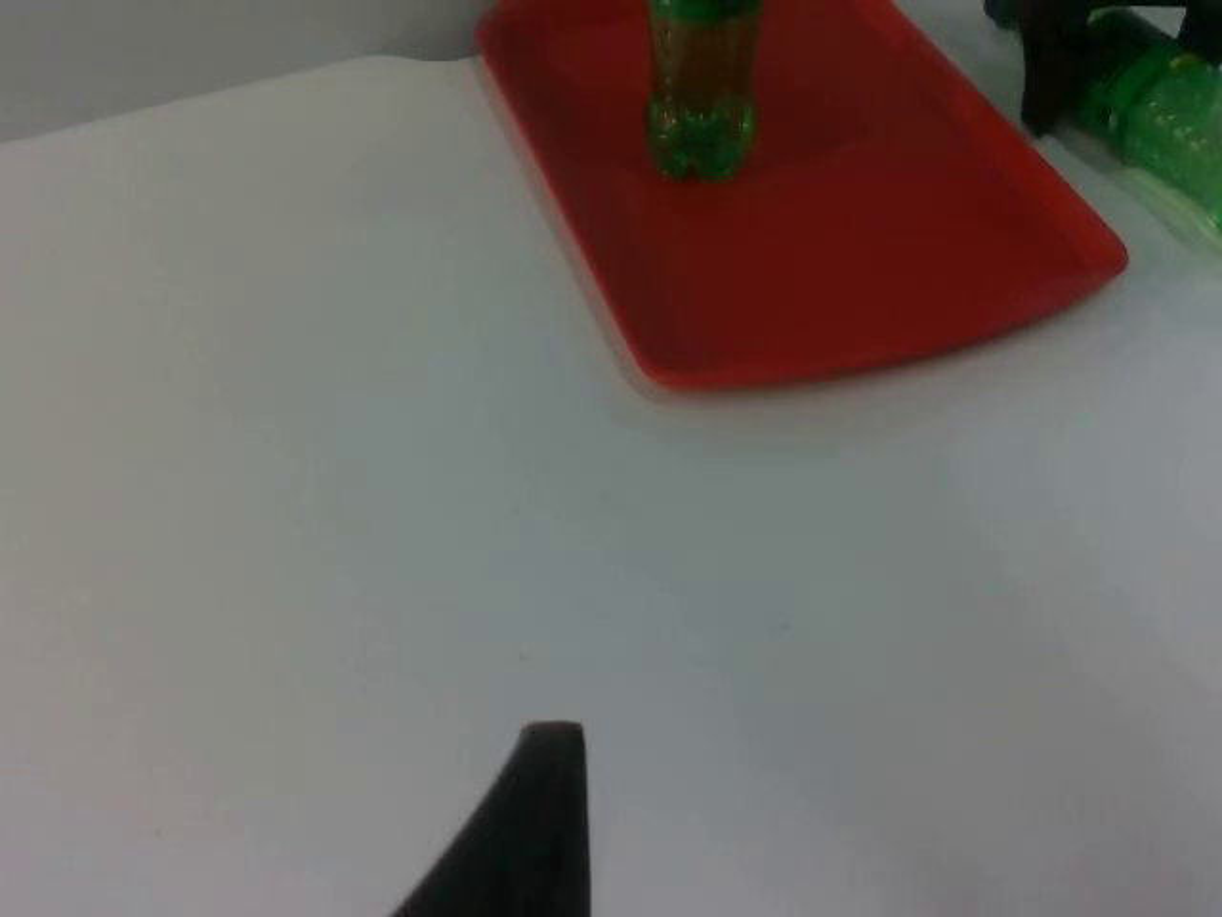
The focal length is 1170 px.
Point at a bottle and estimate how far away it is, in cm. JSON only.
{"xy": [701, 109], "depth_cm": 61.1}
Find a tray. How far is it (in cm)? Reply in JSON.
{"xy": [892, 228], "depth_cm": 61.5}
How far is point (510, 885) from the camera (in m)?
0.084
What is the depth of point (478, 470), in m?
0.514
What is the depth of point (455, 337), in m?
0.568
